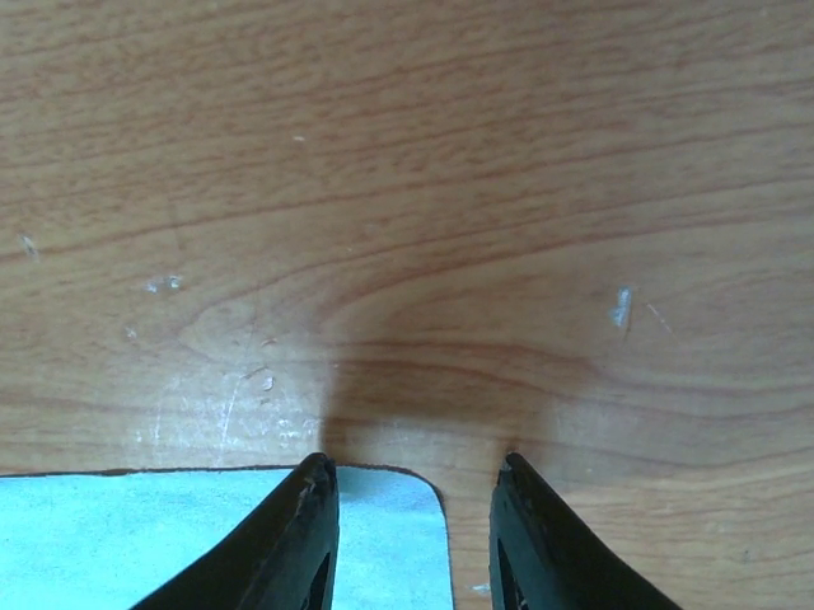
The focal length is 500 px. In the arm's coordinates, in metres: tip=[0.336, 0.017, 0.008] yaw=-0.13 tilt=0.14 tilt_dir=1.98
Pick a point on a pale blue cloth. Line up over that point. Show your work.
Pale blue cloth: pixel (89, 540)
Where the gripper would land: (414, 469)
Offset right in the picture: about -0.073 m
Offset up in the picture: about -0.024 m
Picture right, in the arm's axes = (cos(yaw), sin(yaw)) = (cos(-0.13), sin(-0.13)) = (0.992, -0.130)
Picture up, in the arm's axes = (-sin(yaw), cos(yaw)) = (0.130, 0.992)
Move = offset right * picture right + offset up * picture up = -0.073 * (0.992, -0.130) + (-0.024) * (0.130, 0.992) = (-0.076, -0.014) m
Target = tip + move = (0.336, 0.017) + (-0.076, -0.014) = (0.260, 0.003) m
Length of the move = sqrt((-0.076)^2 + (-0.014)^2) = 0.077 m
Lined up before the move (within 0.02 m)? 0.077 >= 0.02, so no
